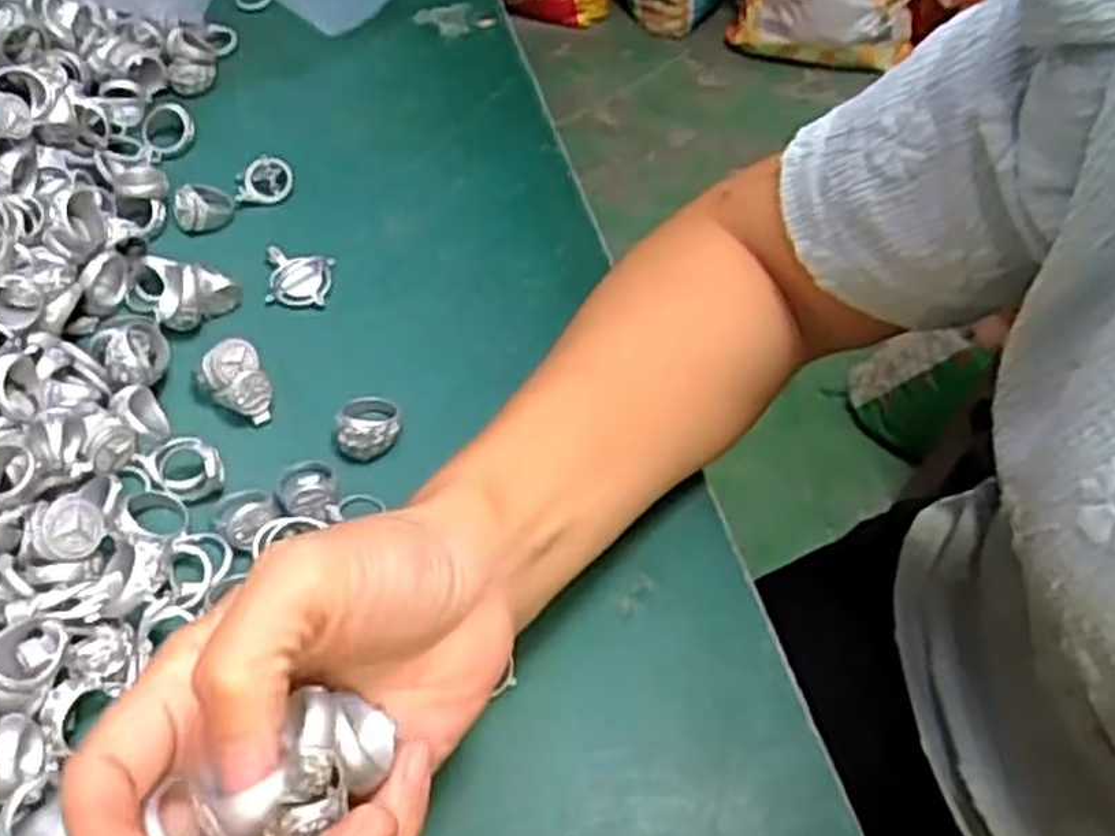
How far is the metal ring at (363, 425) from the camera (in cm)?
38.1
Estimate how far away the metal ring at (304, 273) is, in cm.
43.7
